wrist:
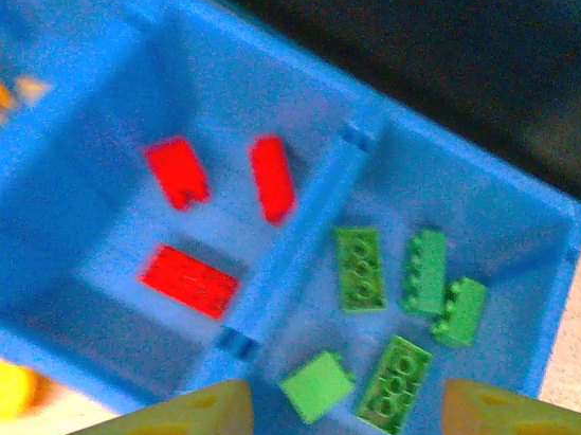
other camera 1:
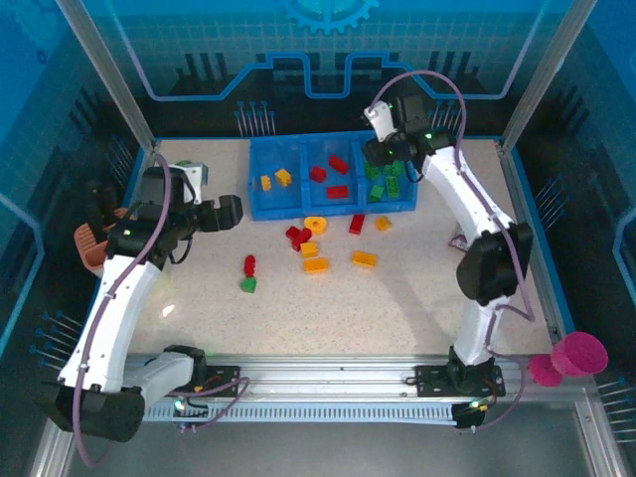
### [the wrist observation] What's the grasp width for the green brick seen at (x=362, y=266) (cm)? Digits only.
3.5

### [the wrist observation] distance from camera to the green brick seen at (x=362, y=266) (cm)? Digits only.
31.8

